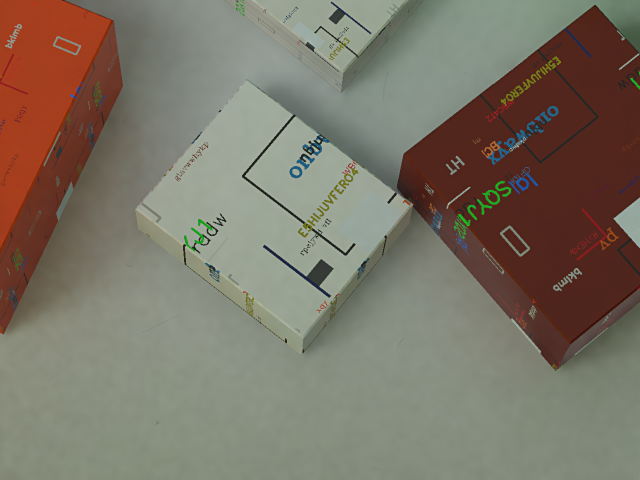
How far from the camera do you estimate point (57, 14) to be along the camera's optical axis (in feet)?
3.023

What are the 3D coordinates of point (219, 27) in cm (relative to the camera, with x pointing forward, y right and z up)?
(100.4, -4.3, 9.2)

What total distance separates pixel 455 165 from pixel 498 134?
2.2 centimetres

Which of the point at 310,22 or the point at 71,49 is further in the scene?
the point at 310,22

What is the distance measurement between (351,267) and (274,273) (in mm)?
31

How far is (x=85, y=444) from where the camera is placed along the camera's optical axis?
94.9 centimetres

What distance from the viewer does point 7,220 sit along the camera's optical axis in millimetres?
896

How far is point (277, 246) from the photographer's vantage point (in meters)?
0.946

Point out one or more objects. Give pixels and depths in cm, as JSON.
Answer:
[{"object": "box", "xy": [544, 187], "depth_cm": 93.8}]

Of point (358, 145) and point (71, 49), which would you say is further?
point (358, 145)

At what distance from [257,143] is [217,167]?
0.064 feet

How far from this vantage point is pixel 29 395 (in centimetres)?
95.5

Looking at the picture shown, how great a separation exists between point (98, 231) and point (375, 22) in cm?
14.6

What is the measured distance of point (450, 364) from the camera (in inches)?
37.95

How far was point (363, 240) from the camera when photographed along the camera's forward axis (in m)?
0.947

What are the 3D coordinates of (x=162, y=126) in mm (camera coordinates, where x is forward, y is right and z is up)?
(990, -67, 48)

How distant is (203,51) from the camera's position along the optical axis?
39.38 inches
